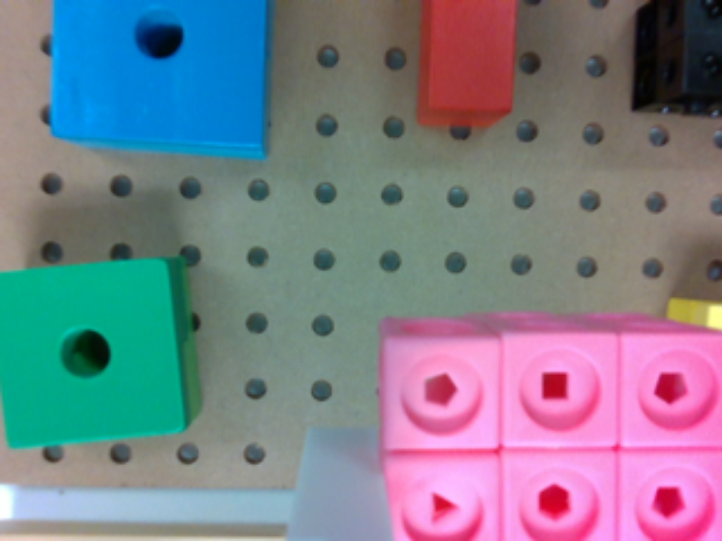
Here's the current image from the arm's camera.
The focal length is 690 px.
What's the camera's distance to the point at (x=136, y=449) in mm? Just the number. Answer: 265
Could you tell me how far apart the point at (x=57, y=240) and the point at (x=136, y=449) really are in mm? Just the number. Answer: 85
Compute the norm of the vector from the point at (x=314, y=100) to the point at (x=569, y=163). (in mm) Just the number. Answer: 100
